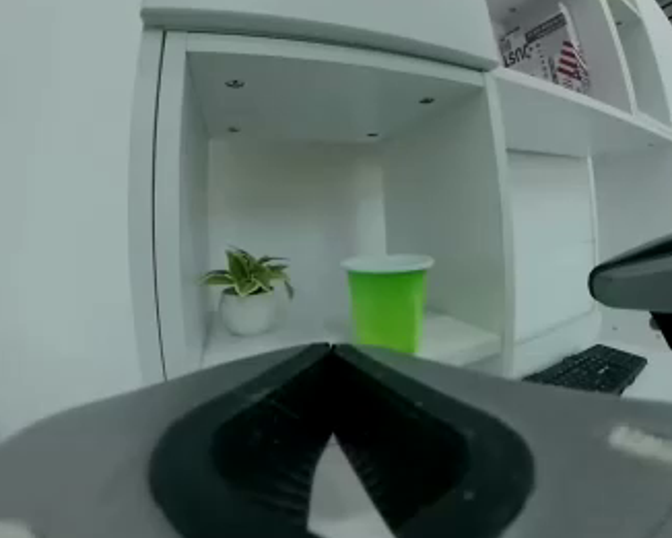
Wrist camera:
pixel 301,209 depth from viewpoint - 48 cm
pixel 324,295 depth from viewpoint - 51 cm
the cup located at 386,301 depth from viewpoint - 23 cm
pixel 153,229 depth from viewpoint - 17 cm
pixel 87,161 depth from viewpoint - 40 cm
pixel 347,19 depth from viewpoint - 17 cm
